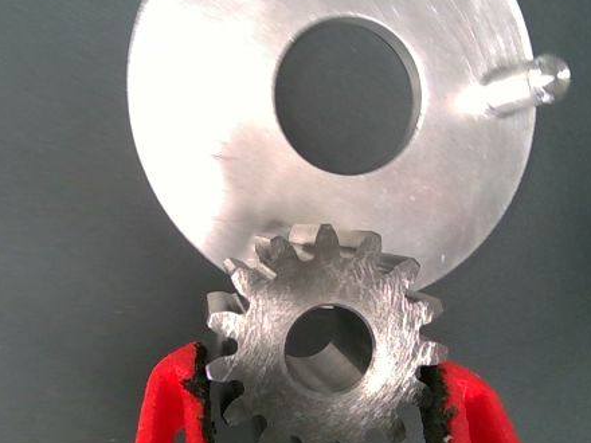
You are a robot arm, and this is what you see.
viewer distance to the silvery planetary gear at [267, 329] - 3.1 inches
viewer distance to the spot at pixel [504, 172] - 7.2 inches
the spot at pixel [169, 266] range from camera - 6.3 inches
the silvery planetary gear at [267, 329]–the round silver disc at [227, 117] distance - 3.6 inches
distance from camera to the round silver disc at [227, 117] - 6.2 inches
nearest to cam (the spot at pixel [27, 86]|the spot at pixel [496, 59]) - the spot at pixel [27, 86]
